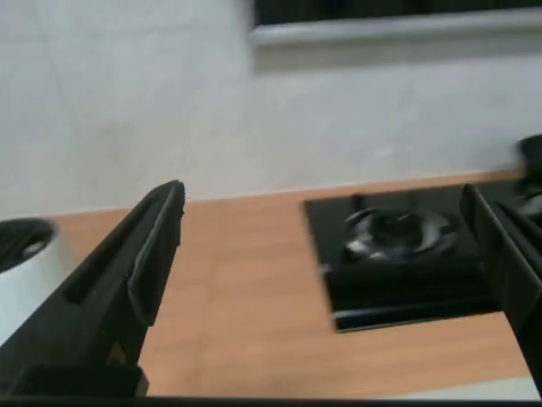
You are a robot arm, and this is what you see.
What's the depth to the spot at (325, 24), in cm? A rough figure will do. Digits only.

76

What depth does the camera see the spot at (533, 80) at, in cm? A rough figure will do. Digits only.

92

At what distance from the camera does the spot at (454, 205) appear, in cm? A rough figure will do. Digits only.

83

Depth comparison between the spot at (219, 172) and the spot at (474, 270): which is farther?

spot at (219, 172)

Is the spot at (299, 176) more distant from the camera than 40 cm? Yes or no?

Yes.

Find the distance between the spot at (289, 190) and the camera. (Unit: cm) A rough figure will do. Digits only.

99

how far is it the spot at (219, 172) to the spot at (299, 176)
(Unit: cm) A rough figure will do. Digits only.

22

